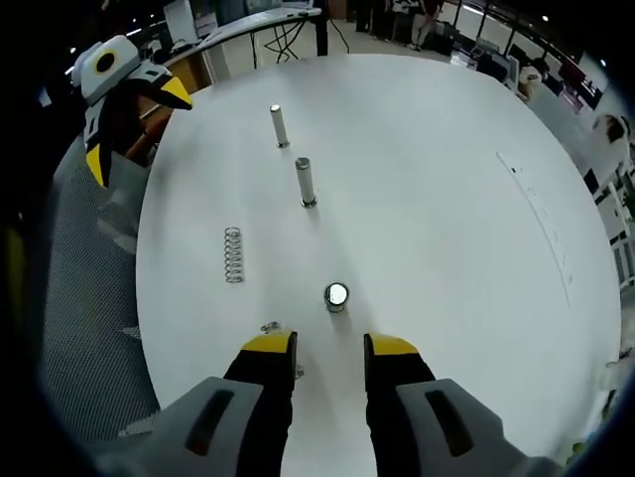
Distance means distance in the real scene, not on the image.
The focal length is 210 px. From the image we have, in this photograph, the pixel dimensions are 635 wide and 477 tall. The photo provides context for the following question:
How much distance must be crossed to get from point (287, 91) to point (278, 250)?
11.97 inches

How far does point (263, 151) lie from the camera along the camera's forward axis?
242mm

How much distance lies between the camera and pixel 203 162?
9.54 inches

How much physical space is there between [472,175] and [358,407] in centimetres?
30.1

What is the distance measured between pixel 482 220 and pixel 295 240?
0.216 m

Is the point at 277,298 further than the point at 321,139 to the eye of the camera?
No

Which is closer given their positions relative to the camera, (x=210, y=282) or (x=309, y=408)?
(x=309, y=408)

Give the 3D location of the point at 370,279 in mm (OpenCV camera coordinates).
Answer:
(39, 32, 178)

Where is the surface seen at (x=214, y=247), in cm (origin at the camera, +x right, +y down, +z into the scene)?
(-11.3, 0.5, 19.3)

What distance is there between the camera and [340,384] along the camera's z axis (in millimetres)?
144

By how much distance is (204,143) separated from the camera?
26.0 centimetres

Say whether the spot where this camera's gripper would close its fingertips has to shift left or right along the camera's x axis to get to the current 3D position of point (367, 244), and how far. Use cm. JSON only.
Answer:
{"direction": "right", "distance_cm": 3.4}

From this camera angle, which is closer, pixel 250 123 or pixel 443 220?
pixel 443 220

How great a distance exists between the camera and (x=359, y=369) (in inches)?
5.85

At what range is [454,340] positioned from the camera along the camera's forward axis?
15.2cm

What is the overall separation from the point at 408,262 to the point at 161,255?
26.9 centimetres

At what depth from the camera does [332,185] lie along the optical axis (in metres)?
0.217

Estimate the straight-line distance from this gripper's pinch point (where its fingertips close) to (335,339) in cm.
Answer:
3.8

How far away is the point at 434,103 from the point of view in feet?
0.966

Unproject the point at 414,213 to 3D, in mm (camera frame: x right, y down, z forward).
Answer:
(91, -30, 202)

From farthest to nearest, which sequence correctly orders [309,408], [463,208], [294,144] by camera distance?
[294,144] → [463,208] → [309,408]

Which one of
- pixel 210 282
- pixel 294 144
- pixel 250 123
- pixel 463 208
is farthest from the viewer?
pixel 250 123

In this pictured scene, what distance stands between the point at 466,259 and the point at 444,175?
0.359 ft

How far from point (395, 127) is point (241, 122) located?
0.233 metres

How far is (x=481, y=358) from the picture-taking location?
0.141 meters

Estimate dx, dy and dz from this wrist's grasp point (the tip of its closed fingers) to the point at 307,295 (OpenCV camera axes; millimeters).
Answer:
(-20, -17, 48)

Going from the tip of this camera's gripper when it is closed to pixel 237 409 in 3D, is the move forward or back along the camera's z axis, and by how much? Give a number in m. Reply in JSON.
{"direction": "back", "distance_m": 0.079}
